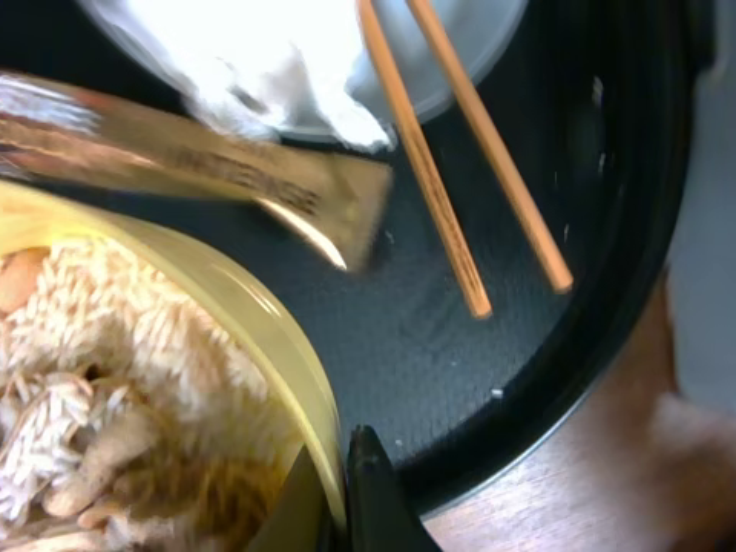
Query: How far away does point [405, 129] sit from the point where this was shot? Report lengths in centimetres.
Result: 20.4 centimetres
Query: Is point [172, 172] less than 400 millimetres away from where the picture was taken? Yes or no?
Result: yes
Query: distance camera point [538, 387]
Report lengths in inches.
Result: 9.5 inches
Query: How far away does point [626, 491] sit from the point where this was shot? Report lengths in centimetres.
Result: 27.0 centimetres
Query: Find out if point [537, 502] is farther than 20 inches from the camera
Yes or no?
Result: no
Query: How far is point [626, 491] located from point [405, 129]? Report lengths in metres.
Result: 0.224 metres
